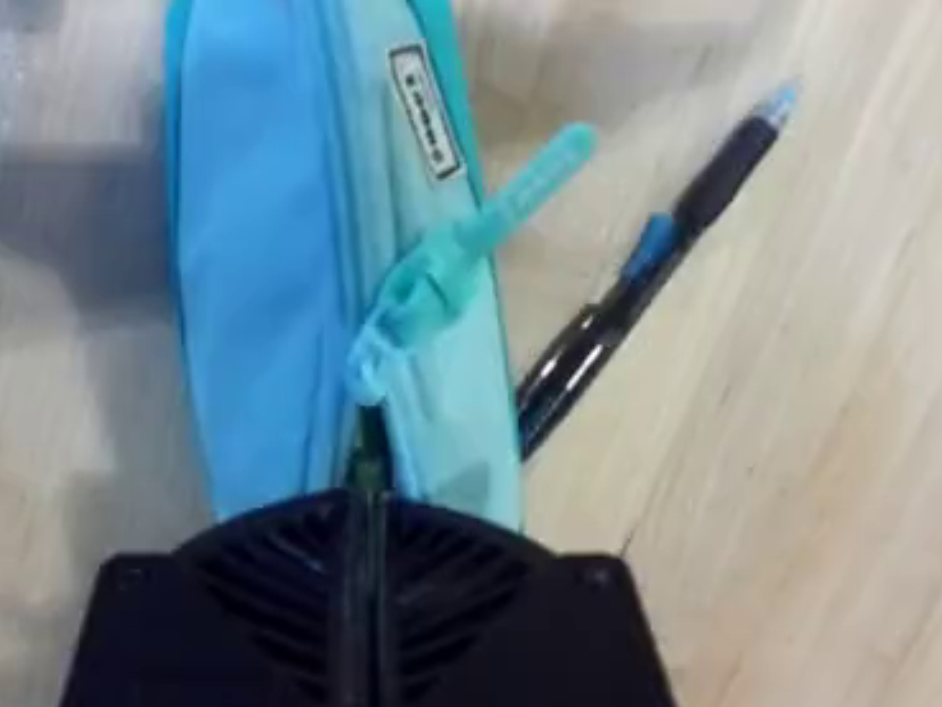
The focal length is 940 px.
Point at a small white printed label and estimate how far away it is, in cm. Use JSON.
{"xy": [409, 62], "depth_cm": 21.9}
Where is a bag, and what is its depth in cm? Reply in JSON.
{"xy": [335, 230], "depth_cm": 19.4}
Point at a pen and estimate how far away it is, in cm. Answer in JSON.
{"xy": [557, 381], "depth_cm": 29.7}
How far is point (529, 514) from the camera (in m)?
0.318
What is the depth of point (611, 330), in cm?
29.6
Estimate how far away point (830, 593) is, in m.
0.352
